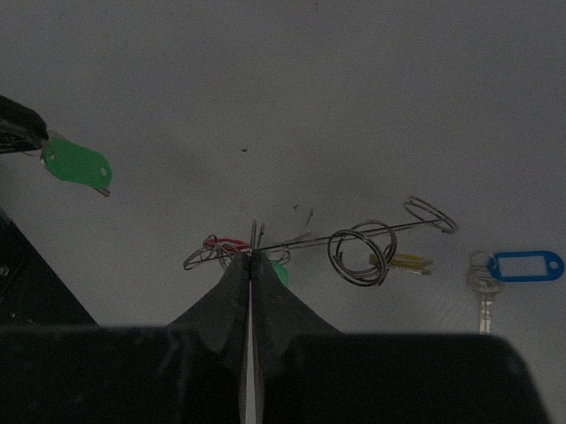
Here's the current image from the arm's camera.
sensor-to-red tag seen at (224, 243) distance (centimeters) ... 37.1
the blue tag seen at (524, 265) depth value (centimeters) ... 29.6
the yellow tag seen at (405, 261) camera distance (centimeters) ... 32.1
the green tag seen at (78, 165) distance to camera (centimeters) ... 18.2
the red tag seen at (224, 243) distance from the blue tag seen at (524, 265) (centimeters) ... 24.9
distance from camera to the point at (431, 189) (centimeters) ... 32.4
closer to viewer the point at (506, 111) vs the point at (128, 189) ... point at (506, 111)
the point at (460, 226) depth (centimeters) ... 31.3
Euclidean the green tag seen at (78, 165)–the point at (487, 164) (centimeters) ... 29.6
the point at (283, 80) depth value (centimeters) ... 38.0
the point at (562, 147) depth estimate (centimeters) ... 30.2
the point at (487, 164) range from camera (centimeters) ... 31.5
